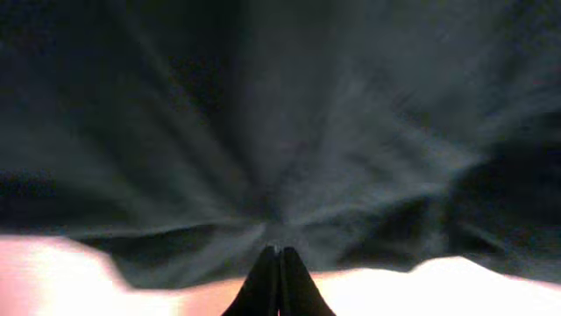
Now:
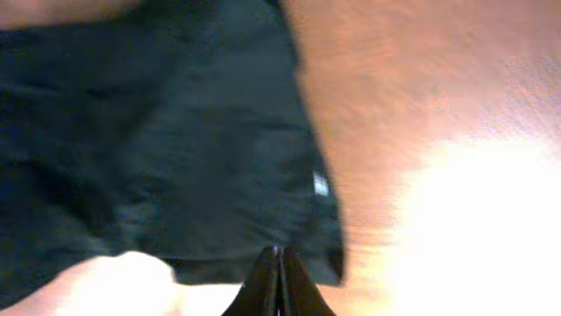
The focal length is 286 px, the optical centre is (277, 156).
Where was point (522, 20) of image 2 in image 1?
out of view
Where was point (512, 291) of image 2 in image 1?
out of view
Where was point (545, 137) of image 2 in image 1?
out of view
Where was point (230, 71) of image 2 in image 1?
out of view
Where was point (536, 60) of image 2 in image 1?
out of view
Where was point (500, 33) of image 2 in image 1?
out of view
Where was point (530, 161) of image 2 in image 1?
out of view
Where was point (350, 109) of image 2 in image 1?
out of view
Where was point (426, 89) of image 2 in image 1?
out of view
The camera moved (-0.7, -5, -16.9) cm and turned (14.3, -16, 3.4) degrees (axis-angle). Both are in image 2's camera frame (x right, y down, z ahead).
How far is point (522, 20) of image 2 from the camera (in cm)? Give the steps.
Match in image 1: out of view, so can't triangulate
Estimated depth ~ 18.4 cm
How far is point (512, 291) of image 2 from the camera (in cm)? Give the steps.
Match in image 1: out of view, so can't triangulate
Estimated depth ~ 24.3 cm
